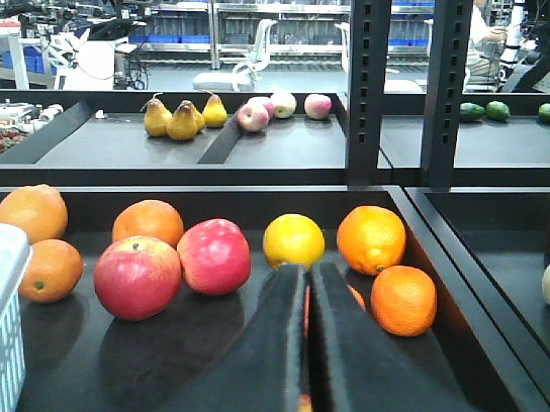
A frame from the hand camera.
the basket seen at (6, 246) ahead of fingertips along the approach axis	12.1 inches
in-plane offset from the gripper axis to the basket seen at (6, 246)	Left by 10.3 inches and down by 5.9 inches
